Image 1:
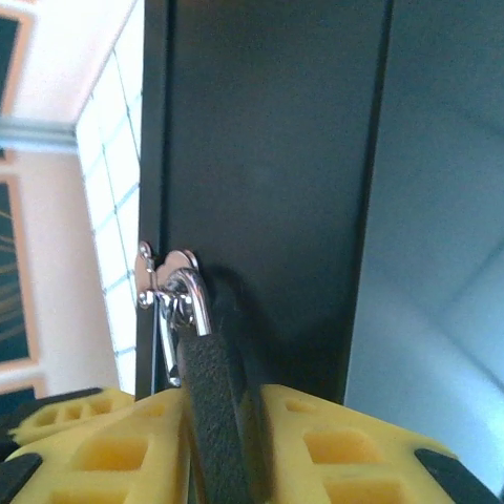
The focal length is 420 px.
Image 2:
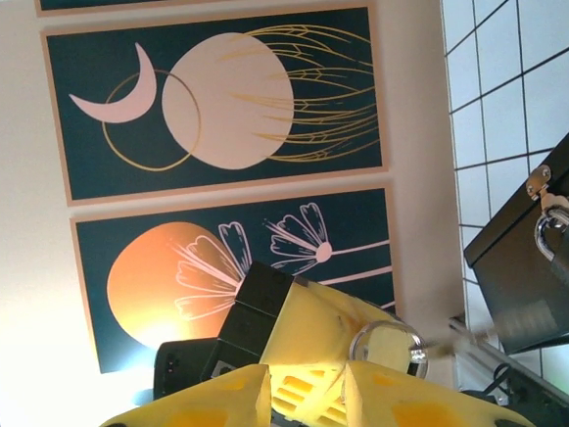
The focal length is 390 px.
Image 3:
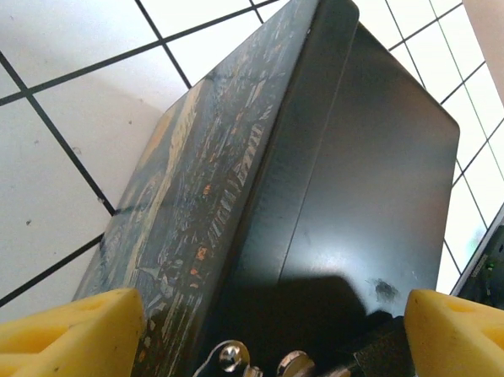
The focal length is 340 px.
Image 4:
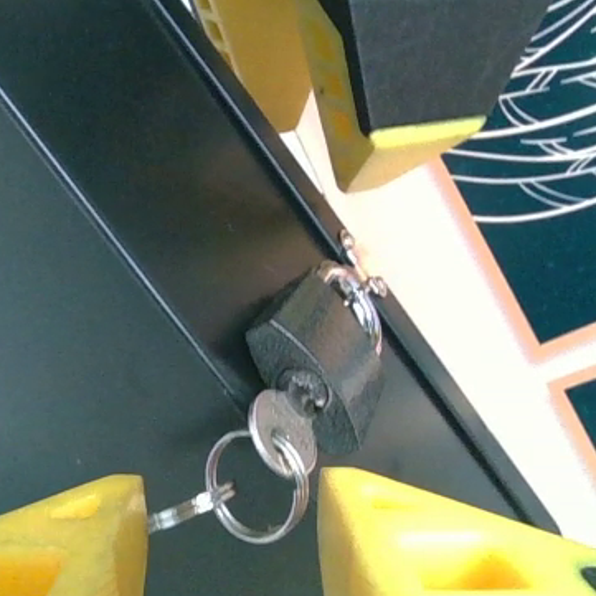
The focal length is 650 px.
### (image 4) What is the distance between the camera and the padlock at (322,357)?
12.7 centimeters

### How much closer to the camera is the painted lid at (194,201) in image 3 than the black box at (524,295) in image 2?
13.5 centimeters

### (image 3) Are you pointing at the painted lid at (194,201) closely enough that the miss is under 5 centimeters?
yes

